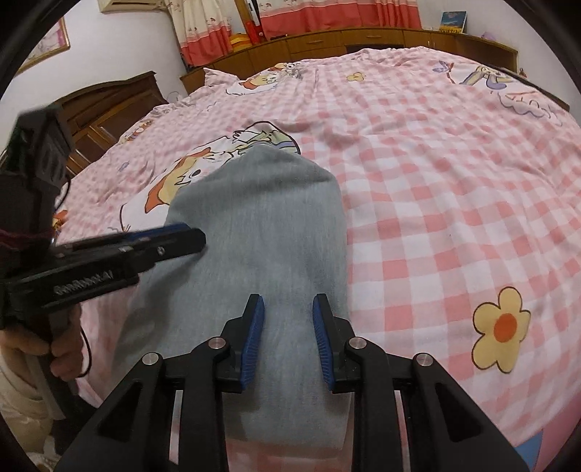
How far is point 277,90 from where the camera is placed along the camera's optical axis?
464mm

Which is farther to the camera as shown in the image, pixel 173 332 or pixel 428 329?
pixel 173 332

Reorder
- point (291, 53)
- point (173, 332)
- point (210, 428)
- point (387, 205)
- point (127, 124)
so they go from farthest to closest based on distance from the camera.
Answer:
1. point (291, 53)
2. point (127, 124)
3. point (387, 205)
4. point (173, 332)
5. point (210, 428)

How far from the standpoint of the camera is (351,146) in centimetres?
23.7

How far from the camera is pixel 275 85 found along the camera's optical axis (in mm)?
567

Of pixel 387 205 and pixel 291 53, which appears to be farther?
pixel 291 53

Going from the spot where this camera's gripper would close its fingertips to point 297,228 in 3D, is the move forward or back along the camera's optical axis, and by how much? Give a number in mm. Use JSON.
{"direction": "forward", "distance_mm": 23}

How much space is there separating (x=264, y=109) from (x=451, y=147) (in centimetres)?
35.6

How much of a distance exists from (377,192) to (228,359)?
170mm

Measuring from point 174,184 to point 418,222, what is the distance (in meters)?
0.313

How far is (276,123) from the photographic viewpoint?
314 millimetres

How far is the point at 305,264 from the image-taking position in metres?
0.139

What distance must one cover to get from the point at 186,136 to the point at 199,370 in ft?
1.792

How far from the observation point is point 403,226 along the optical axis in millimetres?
151

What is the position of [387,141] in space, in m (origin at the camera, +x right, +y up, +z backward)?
(0.114, 0.121, -0.226)

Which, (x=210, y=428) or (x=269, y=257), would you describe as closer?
(x=210, y=428)

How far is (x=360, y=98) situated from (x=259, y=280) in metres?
0.359

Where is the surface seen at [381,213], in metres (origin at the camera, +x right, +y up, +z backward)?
(0.071, 0.024, -0.166)

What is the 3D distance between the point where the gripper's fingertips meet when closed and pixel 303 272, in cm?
2.1

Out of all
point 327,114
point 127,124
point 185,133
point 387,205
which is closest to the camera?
point 387,205

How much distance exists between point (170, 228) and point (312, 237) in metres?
0.105

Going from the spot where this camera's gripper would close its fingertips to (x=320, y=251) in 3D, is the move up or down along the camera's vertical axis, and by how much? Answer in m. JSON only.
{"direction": "up", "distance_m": 0.032}

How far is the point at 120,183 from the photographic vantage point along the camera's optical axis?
45.6 cm

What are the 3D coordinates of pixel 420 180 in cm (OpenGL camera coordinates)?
(11.5, 5.6, -17.0)

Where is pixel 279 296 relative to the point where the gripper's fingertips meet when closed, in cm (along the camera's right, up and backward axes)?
(-0.8, 0.5, -0.1)

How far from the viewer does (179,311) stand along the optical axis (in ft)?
0.456

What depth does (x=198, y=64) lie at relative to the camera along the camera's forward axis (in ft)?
5.380
